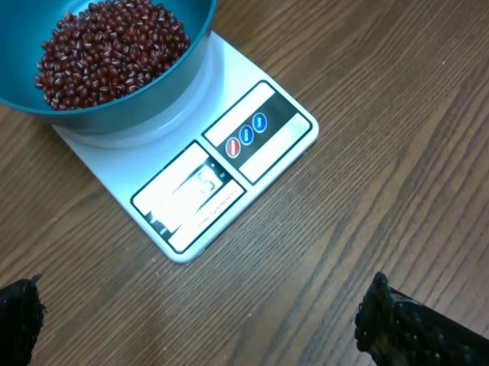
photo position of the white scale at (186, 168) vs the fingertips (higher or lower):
Higher.
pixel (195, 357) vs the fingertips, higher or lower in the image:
Lower.
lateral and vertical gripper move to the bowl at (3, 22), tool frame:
Left: 145 millimetres, up: 69 millimetres.
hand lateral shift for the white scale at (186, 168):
Left: 15 millimetres.
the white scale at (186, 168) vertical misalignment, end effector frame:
Down: 31 millimetres.
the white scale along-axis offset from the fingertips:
159 millimetres.
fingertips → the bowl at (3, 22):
251 millimetres.
